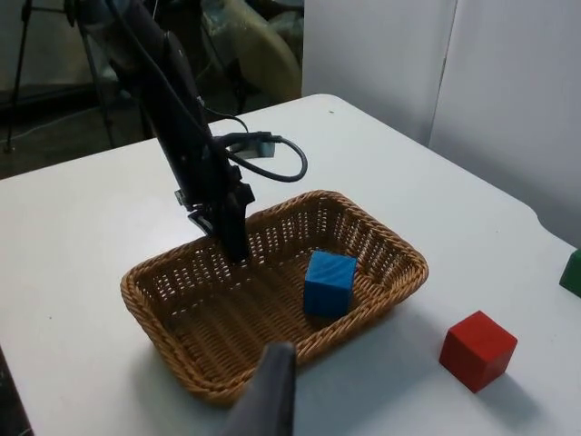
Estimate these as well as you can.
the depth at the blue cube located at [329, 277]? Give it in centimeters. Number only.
58.6
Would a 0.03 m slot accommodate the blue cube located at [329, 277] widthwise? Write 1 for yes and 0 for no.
0
